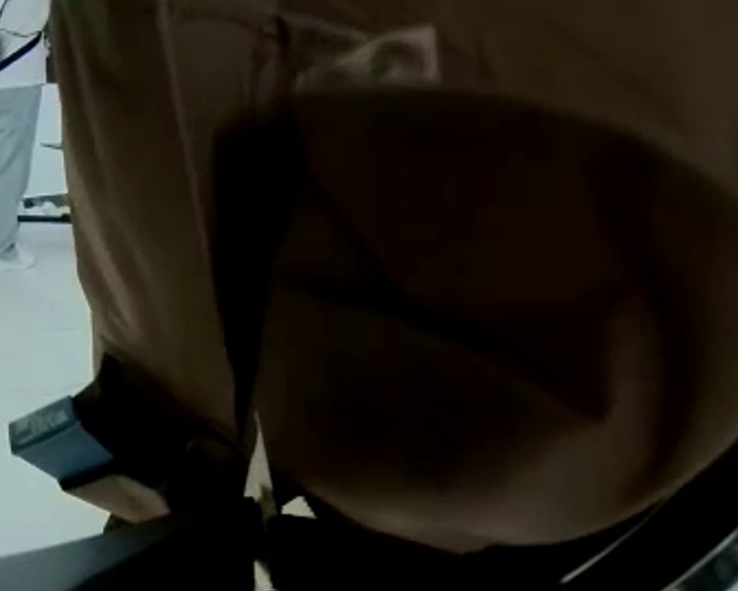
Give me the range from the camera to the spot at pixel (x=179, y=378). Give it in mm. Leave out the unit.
120
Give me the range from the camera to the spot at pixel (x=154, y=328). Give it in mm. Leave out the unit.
104
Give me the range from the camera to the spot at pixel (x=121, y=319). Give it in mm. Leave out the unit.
114
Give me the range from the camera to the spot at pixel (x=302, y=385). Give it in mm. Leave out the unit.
102
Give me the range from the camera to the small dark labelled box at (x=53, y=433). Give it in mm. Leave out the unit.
89
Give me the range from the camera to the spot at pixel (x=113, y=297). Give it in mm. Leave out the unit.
109
